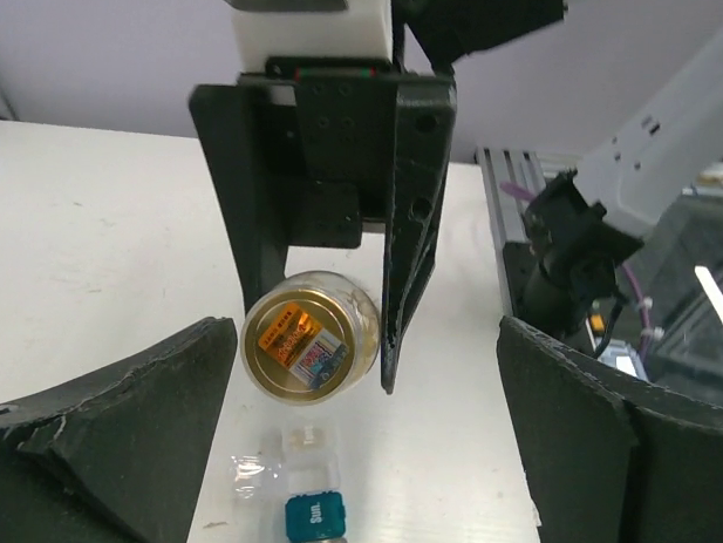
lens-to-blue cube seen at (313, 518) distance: 307 mm.
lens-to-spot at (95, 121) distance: 695 mm.
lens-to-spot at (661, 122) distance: 316 mm.
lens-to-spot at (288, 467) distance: 351 mm.
